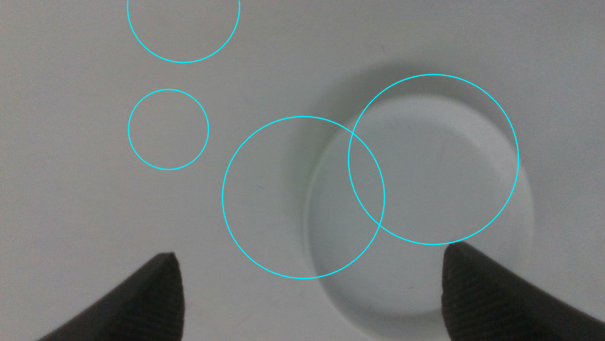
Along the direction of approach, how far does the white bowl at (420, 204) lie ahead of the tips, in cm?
approx. 20.7 cm
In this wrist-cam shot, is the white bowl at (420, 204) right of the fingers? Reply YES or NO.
YES
